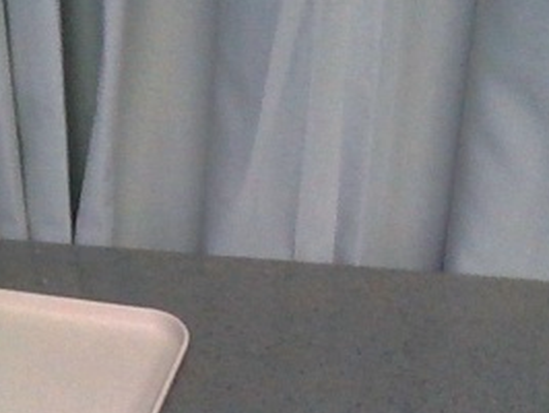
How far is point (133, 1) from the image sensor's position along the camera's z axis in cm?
60.2

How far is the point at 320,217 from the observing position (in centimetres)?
65.5

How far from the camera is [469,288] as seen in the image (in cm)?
65.7

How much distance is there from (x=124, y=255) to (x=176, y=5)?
20.5cm

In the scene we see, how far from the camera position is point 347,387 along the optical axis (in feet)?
1.720

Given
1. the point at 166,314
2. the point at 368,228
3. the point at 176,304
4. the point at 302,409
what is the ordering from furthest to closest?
the point at 368,228 > the point at 176,304 > the point at 166,314 > the point at 302,409

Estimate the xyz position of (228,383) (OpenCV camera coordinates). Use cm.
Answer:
(-3.0, 11.4, 52.3)

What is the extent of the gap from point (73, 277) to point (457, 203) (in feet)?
0.993

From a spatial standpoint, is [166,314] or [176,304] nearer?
[166,314]

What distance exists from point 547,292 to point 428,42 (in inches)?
8.38

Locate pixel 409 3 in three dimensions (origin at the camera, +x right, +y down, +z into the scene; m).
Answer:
(0.090, -0.136, 0.595)

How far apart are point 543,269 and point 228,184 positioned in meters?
0.249

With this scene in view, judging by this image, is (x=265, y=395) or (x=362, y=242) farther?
(x=362, y=242)

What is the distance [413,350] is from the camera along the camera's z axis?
0.567 meters

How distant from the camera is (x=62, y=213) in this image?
685 mm

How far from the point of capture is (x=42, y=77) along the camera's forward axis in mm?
631

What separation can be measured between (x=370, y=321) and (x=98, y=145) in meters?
0.251

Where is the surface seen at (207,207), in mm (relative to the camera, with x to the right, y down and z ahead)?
(-55, 2, 666)

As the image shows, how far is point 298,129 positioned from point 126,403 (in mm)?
240

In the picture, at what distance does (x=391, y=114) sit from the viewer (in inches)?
24.75

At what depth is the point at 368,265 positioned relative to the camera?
0.683 m

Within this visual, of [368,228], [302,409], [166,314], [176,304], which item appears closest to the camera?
[302,409]

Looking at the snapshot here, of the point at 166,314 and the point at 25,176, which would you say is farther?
the point at 25,176
